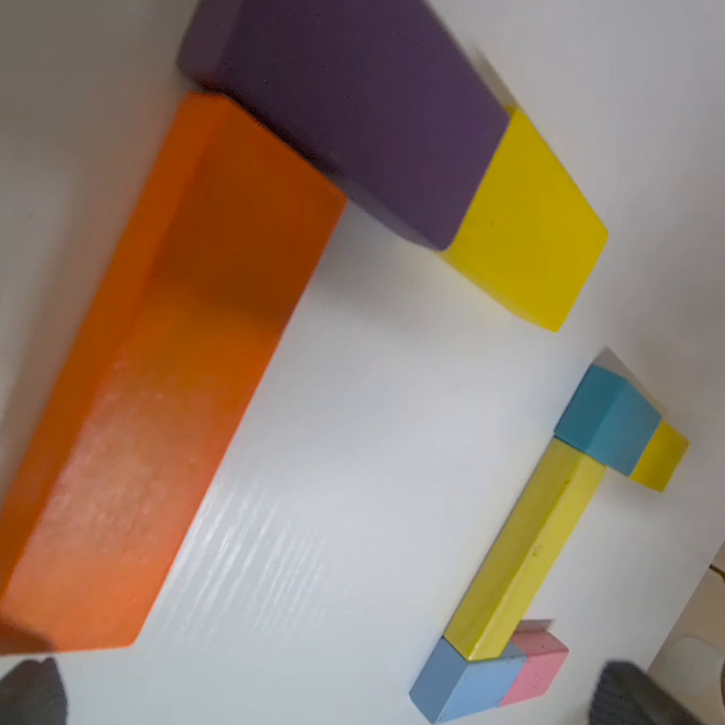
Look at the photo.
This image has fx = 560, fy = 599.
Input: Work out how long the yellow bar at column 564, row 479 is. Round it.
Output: About 3 in.
